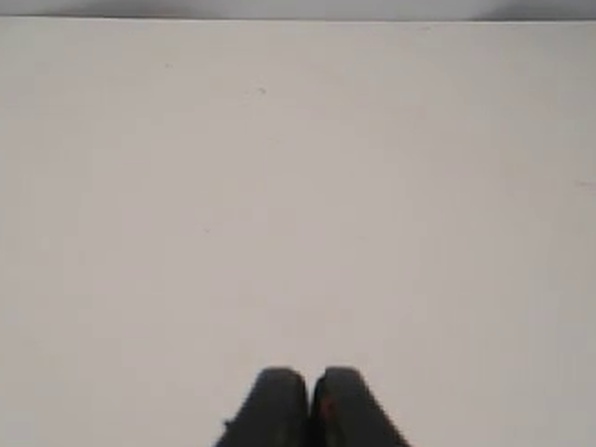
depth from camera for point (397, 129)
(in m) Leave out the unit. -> 0.564
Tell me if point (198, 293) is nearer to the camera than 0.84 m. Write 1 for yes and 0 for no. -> 1
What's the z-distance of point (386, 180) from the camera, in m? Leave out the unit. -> 0.514
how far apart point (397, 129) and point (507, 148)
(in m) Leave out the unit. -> 0.069
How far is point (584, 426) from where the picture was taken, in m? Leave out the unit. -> 0.359
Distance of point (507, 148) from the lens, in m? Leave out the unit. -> 0.548
